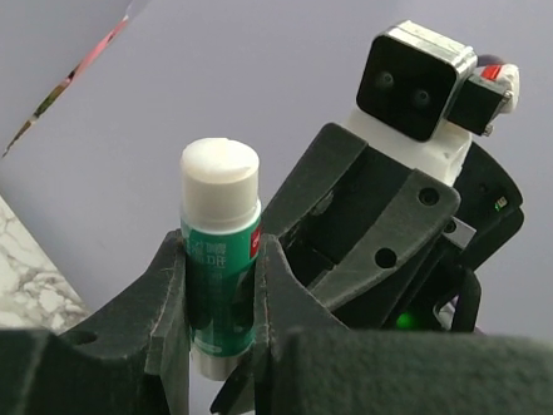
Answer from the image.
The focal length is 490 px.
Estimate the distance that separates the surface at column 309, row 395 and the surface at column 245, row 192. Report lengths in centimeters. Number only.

7.5

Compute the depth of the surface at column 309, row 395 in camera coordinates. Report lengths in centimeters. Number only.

3.5

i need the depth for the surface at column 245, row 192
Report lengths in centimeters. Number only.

10.8

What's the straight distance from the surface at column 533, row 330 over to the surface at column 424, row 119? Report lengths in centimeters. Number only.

65.6

